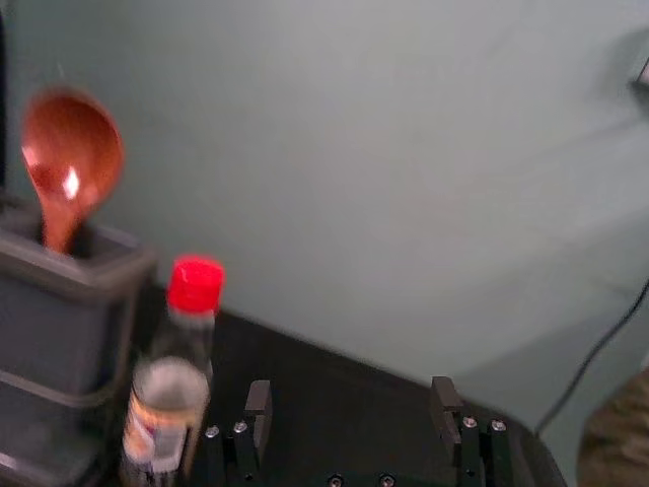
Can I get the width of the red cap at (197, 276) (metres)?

0.027 metres

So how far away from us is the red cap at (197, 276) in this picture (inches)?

8.7 inches

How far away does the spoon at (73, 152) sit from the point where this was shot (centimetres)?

24.2 centimetres

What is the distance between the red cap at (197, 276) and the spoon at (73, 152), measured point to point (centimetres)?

11.3 centimetres

